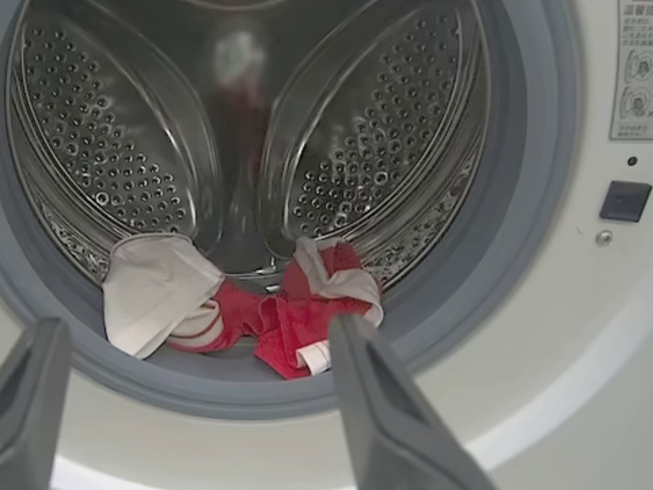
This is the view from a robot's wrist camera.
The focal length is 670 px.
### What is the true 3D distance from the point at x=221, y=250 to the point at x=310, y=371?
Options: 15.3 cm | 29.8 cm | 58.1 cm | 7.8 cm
29.8 cm

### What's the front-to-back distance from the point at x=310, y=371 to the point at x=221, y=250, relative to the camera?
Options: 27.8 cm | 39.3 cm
27.8 cm

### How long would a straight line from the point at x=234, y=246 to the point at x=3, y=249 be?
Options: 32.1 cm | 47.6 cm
32.1 cm

